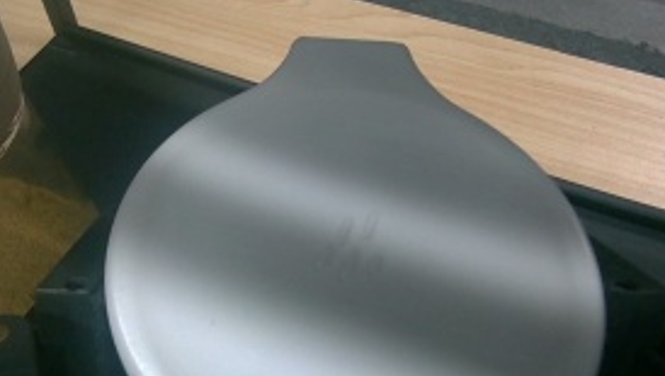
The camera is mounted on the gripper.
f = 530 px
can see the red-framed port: No.
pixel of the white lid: (357,268)
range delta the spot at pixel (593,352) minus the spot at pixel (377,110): -2 cm.
